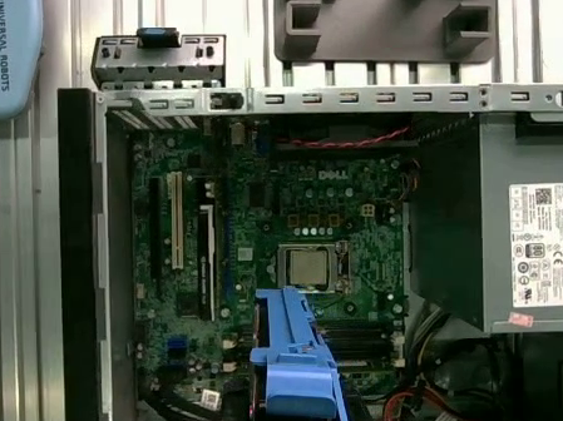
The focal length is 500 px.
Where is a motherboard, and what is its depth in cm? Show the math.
Location: (241, 211)
Endpoints: (133, 260), (403, 256)
Span in pixels = √((403 - 133)² + (260 - 256)²) = 270 px
Actual span ≈ 24.3 cm
Depth = focal length · actual span / span in pixels = 500 · 24.3 / 270 = 45.0 cm
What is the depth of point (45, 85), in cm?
46.0
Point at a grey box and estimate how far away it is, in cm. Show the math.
Location: (475, 157)
Endpoints: (505, 114), (511, 331)
Span in pixels = √((511 - 505)² + (331 - 114)²) = 217 px
Actual span ≈ 13.6 cm
Depth = focal length · actual span / span in pixels = 500 · 13.6 / 217 = 31.3 cm
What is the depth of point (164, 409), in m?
0.40
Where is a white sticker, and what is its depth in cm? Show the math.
Location: (544, 276)
Endpoints: (542, 185), (546, 306)
Span in pixels = √((546 - 542)² + (306 - 185)²) = 121 px
Actual span ≈ 7.7 cm
Depth = focal length · actual span / span in pixels = 500 · 7.7 / 121 = 31.8 cm
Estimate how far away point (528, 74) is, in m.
0.47
